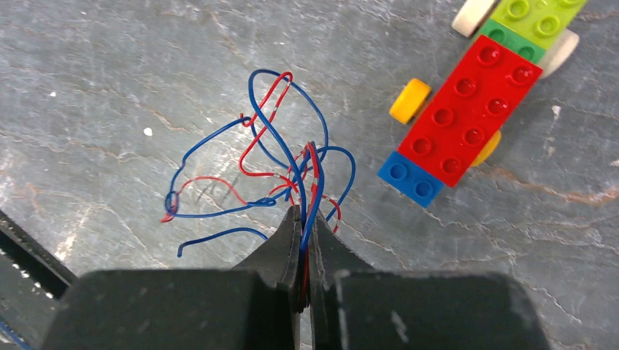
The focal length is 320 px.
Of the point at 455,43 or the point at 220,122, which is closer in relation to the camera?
the point at 455,43

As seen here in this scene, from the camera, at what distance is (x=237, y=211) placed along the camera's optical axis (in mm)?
243

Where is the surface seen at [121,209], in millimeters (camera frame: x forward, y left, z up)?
(265, 157, -29)

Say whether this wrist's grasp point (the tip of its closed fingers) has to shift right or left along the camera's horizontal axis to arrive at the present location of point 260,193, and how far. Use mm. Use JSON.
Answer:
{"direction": "left", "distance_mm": 35}

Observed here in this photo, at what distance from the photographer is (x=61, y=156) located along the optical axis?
10.76 inches

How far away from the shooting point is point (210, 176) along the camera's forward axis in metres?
0.24

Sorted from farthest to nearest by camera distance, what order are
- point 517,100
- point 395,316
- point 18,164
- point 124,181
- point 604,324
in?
point 18,164 → point 124,181 → point 604,324 → point 517,100 → point 395,316

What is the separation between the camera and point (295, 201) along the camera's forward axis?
233 millimetres

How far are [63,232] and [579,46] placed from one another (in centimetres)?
41.4

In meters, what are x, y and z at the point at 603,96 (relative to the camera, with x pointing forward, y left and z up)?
(0.188, -0.177, 0.047)

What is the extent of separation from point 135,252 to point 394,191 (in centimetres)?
21.8

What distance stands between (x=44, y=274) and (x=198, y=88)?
0.23 metres

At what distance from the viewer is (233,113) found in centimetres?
23.7

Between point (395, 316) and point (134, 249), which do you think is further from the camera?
point (134, 249)

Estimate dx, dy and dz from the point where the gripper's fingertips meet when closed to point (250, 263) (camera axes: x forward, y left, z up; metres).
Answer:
(-0.068, 0.014, -0.006)

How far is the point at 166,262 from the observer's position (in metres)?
0.26

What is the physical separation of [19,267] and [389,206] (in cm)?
34.1

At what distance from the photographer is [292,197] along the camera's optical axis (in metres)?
0.23

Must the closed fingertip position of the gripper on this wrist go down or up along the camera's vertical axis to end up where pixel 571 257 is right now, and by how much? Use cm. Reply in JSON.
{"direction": "down", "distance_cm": 3.5}

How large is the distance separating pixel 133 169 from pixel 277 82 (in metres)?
0.14

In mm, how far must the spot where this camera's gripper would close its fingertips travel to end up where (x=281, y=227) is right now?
36

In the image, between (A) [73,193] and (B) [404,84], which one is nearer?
(B) [404,84]

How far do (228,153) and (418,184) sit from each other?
142mm

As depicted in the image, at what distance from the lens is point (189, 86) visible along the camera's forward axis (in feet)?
0.80

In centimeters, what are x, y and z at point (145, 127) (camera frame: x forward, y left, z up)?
(25.4, 13.1, 3.9)

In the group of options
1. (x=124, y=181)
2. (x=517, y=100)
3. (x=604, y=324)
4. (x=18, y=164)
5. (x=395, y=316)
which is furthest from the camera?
(x=18, y=164)

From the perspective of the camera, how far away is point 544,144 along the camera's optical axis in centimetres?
19.6
